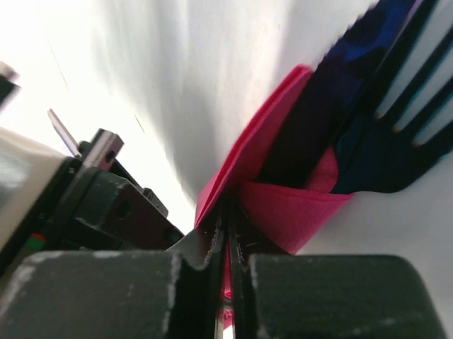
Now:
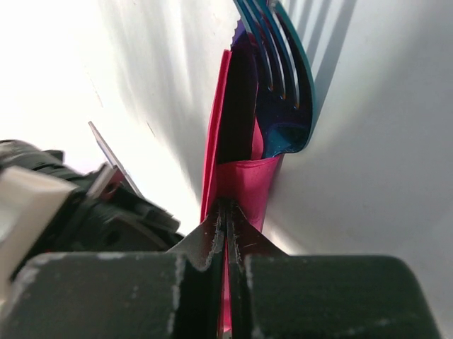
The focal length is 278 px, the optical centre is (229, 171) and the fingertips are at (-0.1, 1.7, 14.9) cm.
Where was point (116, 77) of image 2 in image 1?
[92, 53]
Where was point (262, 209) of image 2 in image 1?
[305, 238]
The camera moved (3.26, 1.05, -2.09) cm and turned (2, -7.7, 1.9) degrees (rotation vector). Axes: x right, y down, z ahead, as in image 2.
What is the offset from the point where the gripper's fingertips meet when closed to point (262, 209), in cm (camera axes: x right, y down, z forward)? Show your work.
Match in image 1: (305, 238)
Lens distortion: small
Without the rotation = (305, 238) rotated by (-2, 7.7, -1.9) degrees = (350, 249)
Parallax in x = 350 - 262 = 88 px
Pixels from centre = 350 - 229 = 121 px
Depth = (focal length · move right - pixels from centre · move ahead) / parallax = (278 · 3.26 - 121 · (-2.09)) / 88 = (906.28 - (-252.89)) / 88 = 1159.17 / 88 = 13.2 cm
Right of the camera = (x - centre x) · depth / focal length = (262 - 229) · 13.2 / 278 = 1.6 cm
Down from the camera = (y - centre y) · depth / focal length = (209 - 171) · 13.2 / 278 = 1.8 cm
From the fingertips = (right, down, depth) - fingertips = (1.6, 1.8, 13.2) - (-0.1, 1.7, 14.9) = (1.7, 0.1, -1.7) cm
Between the fingers? maybe
